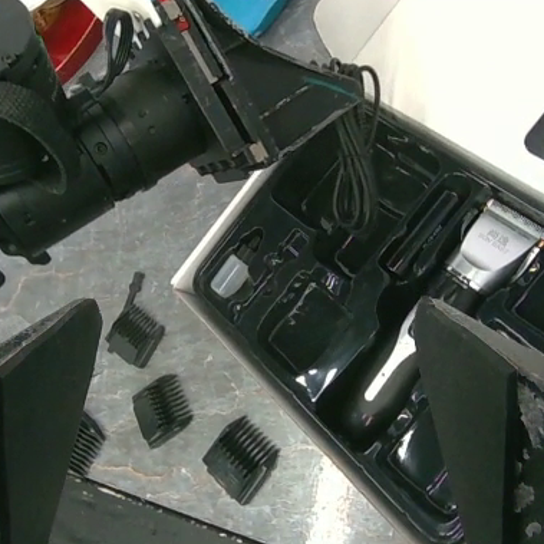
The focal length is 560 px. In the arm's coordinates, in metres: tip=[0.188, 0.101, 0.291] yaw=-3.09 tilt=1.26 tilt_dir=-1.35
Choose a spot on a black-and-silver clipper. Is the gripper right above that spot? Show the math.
Black-and-silver clipper: at (493, 247)
Spot straight below the gripper: (440, 382)
Gap right in the picture ≈ 0.040 m
Gap up in the picture ≈ 0.081 m
Picture right, in the arm's axes = (cos(yaw), sin(yaw)) = (cos(-3.09), sin(-3.09)) = (-0.999, -0.052)
Picture up, in the arm's axes = (-sin(yaw), cos(yaw)) = (0.052, -0.999)
Move = gap right × picture right + gap up × picture up = 0.040 × (-0.999, -0.052) + 0.081 × (0.052, -0.999) = (-0.036, -0.083) m
New position = tip + move = (0.188, 0.101) + (-0.036, -0.083) = (0.152, 0.018) m
Length of the move = √((-0.036)² + (-0.083)²) = 0.090 m
Lined up (within 0.02 m)? 0.090 ≥ 0.02, so no
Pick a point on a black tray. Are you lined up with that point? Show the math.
Black tray: at (302, 317)
Spot straight below the gripper: (440, 382)
Gap right in the picture ≈ -0.094 m
Gap up in the picture ≈ 0.051 m
Picture right, in the arm's axes = (cos(yaw), sin(yaw)) = (cos(-3.09), sin(-3.09)) = (-0.999, -0.052)
Picture up, in the arm's axes = (-sin(yaw), cos(yaw)) = (0.052, -0.999)
Move = gap right × picture right + gap up × picture up = -0.094 × (-0.999, -0.052) + 0.051 × (0.052, -0.999) = (0.097, -0.046) m
New position = tip + move = (0.188, 0.101) + (0.097, -0.046) = (0.285, 0.055) m
Length of the move = √(0.097² + (-0.046)²) = 0.107 m
Lined up (within 0.02 m)? 0.107 ≥ 0.02, so no
